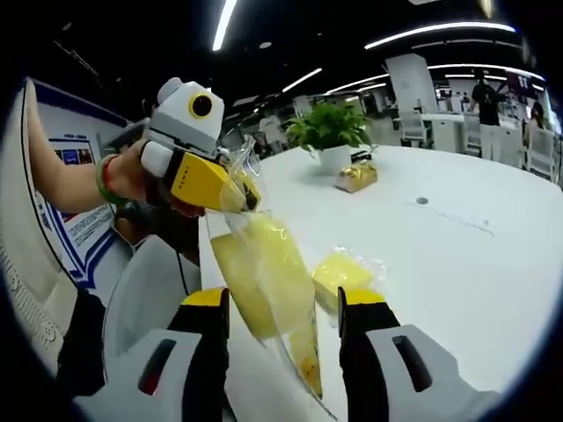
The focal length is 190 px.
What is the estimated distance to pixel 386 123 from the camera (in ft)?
15.356

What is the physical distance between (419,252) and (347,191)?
37.6 cm

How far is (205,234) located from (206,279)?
0.285m

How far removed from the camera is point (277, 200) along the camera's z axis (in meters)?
0.763

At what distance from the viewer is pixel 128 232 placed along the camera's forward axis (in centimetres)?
142.6

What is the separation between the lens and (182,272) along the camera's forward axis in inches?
15.51

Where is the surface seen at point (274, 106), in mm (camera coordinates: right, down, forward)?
(-281, -3462, 5658)

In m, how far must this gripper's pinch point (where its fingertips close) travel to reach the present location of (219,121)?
0.180

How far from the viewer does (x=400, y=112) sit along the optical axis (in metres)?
2.500

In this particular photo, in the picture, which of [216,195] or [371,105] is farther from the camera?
[371,105]

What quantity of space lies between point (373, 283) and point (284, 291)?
0.849 feet

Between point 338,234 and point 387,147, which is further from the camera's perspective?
point 387,147

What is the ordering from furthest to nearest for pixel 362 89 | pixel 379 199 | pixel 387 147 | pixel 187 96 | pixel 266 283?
pixel 362 89
pixel 387 147
pixel 379 199
pixel 187 96
pixel 266 283

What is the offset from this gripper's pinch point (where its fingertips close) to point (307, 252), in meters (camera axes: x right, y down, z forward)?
(0.044, 0.045, 0.284)

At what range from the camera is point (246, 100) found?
5315 millimetres

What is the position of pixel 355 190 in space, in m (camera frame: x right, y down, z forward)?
(0.249, -0.062, 0.602)

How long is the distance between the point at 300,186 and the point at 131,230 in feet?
5.885

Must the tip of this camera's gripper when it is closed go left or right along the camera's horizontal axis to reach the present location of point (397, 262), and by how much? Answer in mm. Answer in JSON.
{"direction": "right", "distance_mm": 203}

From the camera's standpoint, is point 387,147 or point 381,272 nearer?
point 381,272

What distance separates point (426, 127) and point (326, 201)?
3.015 metres

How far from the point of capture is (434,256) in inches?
10.17

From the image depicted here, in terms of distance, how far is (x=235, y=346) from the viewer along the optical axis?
23.5 centimetres

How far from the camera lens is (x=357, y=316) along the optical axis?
0.231 feet

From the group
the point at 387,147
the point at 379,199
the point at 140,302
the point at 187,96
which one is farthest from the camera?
the point at 387,147

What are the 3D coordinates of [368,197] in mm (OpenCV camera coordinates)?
(270, -35, 547)

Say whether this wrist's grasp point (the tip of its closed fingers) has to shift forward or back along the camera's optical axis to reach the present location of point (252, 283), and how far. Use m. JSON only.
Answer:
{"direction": "back", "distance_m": 0.041}

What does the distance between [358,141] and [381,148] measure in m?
0.473
